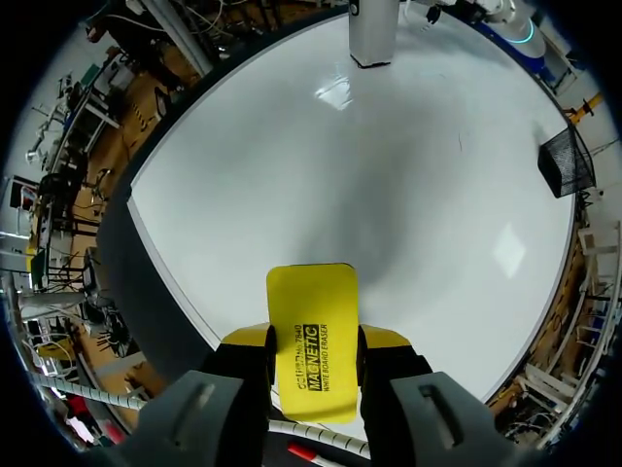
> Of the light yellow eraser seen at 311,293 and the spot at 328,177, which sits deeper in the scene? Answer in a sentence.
Of the two, the light yellow eraser seen at 311,293 and the spot at 328,177, the farther is the spot at 328,177.
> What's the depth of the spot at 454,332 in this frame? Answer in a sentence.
The distance from the camera to the spot at 454,332 is 152 millimetres.
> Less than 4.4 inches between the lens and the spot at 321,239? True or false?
False.
